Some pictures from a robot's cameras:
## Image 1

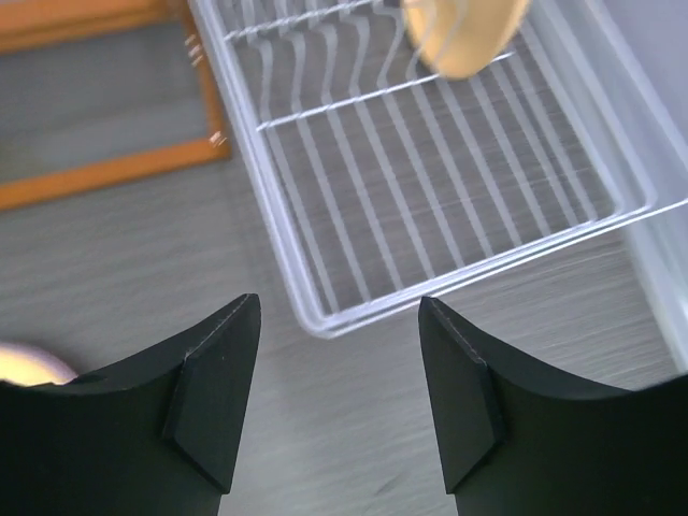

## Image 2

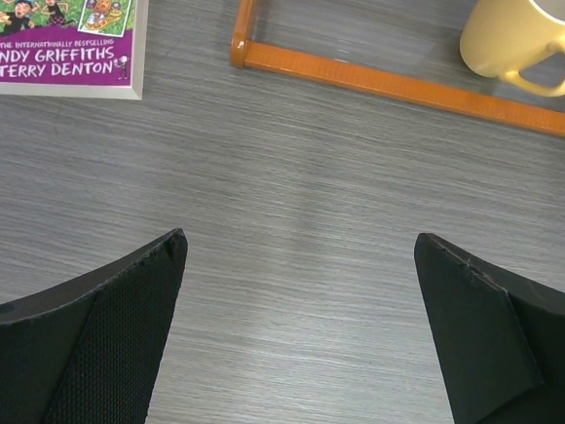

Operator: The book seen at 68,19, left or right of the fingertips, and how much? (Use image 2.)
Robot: Left: 19.7 cm.
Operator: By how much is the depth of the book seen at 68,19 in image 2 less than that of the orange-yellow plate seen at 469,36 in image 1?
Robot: 6.5 cm.
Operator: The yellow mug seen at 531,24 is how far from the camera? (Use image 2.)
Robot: 27.1 cm.
